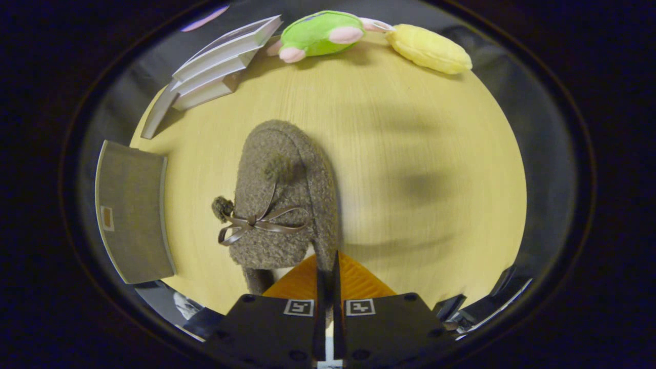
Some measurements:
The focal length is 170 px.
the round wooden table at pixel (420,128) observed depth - 20 cm
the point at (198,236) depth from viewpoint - 18 cm
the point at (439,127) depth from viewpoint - 20 cm
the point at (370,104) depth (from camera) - 20 cm
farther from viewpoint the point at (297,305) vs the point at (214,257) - the point at (214,257)
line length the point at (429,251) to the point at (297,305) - 19 cm
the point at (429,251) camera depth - 18 cm
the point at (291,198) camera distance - 12 cm
